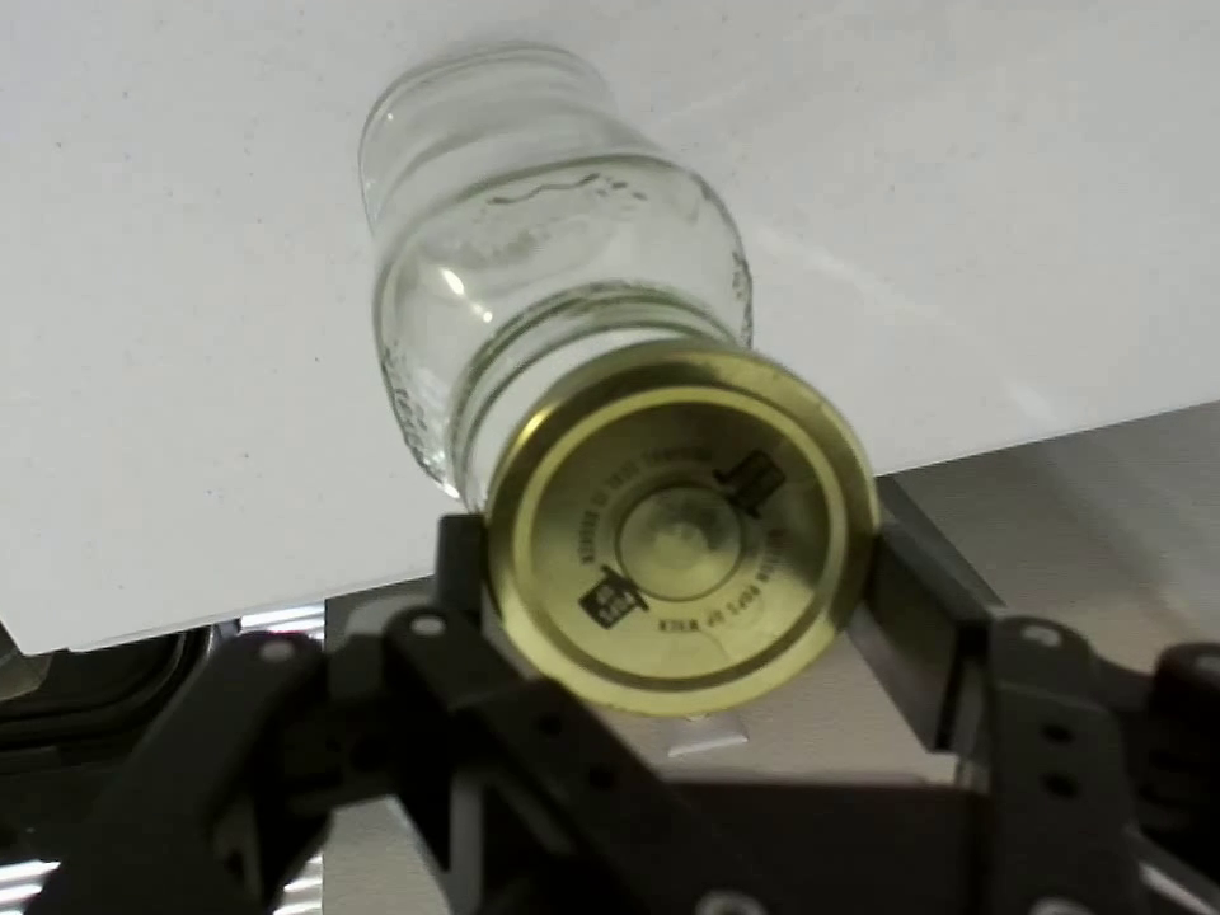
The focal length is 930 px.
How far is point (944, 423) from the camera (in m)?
0.409
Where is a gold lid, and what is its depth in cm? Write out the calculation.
Position in the image: (680, 510)
Endpoints: (493, 480), (864, 576)
Apparent size = sqrt((864 - 493)**2 + (576 - 480)**2) = 383 px
Real size ~ 6.4 cm
Distance from the camera = focal length * real size / apparent size = 930 * 6.4 / 383 = 15.5 cm
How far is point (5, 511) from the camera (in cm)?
36.0
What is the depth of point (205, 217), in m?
0.308
